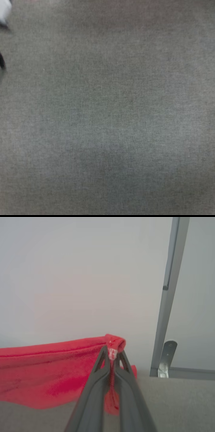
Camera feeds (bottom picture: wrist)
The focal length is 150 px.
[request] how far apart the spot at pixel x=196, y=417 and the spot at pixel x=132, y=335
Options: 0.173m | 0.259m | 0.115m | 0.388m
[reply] 0.259m
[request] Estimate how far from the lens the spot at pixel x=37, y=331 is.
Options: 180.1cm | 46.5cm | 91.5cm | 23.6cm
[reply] 46.5cm
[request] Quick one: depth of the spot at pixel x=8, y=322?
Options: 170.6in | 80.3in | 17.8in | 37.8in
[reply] 17.8in
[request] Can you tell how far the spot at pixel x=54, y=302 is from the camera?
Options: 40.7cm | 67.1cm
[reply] 40.7cm
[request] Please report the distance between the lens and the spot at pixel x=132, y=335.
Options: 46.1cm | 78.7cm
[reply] 46.1cm
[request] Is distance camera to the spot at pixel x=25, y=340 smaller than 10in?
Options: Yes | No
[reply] No
